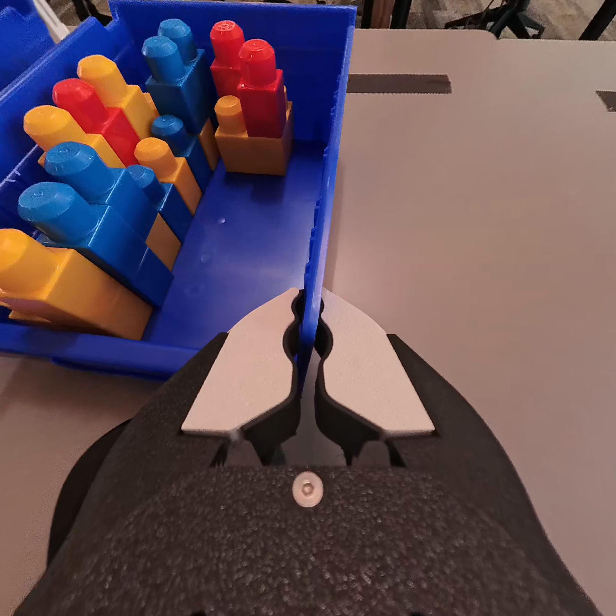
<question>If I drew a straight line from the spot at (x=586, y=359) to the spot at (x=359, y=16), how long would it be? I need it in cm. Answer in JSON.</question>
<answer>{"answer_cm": 295.3}</answer>
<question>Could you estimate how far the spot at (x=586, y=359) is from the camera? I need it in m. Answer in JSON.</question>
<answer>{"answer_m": 0.188}</answer>
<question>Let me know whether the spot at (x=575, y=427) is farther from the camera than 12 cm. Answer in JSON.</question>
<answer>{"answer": true}</answer>
